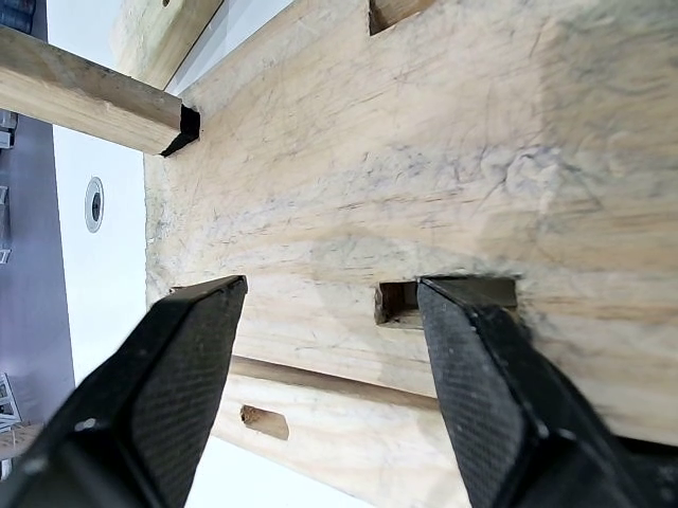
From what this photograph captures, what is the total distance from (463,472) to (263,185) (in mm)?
122

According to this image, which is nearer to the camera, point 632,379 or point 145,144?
point 632,379

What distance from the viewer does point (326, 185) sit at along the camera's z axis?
0.117 metres

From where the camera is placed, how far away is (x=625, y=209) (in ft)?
0.234

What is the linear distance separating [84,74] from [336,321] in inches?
6.52

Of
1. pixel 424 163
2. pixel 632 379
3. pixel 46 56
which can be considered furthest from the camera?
pixel 46 56

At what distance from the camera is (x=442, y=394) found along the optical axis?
78 mm

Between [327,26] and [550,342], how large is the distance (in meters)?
0.124

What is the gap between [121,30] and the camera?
24.8 cm

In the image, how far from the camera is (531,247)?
82mm

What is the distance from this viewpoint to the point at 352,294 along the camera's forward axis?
0.373 feet

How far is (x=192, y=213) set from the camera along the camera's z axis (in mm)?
173

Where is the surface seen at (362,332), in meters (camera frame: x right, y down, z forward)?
(0.008, 0.021, 0.106)

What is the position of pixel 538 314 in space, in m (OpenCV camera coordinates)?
(0.049, 0.011, 0.078)

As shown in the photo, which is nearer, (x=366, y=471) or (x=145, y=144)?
(x=366, y=471)

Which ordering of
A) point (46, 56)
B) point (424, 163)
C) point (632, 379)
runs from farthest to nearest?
point (46, 56) > point (424, 163) > point (632, 379)

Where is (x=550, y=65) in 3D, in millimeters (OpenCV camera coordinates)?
(52, -51, 79)

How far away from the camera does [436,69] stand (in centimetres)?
9.2

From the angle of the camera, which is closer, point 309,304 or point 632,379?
point 632,379

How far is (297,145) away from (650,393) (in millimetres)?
125

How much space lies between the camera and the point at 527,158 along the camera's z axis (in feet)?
0.269

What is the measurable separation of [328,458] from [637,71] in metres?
0.143

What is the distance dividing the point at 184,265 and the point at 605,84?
7.17 inches
